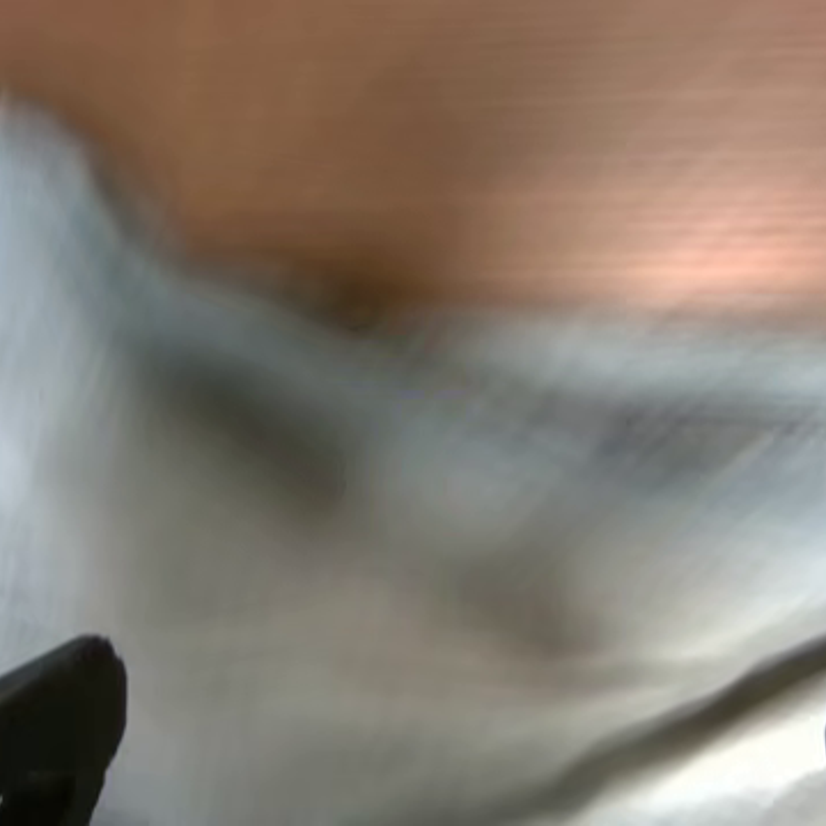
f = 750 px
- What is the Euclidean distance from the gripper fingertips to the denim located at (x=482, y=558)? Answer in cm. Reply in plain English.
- The gap from the gripper tips to the denim located at (x=482, y=558) is around 10.1 cm.
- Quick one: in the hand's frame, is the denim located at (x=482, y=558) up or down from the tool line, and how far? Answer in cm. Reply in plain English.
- The up/down offset of the denim located at (x=482, y=558) from the tool axis, in gripper coordinates, is 4.8 cm down.
